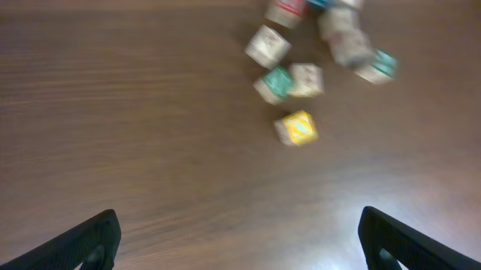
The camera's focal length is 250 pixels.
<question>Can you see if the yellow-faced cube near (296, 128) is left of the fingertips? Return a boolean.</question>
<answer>False</answer>
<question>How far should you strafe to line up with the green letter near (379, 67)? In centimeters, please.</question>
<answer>18.1 cm to the right</answer>
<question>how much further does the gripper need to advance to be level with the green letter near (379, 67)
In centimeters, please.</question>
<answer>25.5 cm</answer>
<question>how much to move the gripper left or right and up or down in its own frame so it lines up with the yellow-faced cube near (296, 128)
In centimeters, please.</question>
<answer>6.5 cm to the right, 4.6 cm down</answer>
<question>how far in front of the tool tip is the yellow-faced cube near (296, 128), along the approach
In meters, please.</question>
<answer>0.189 m</answer>
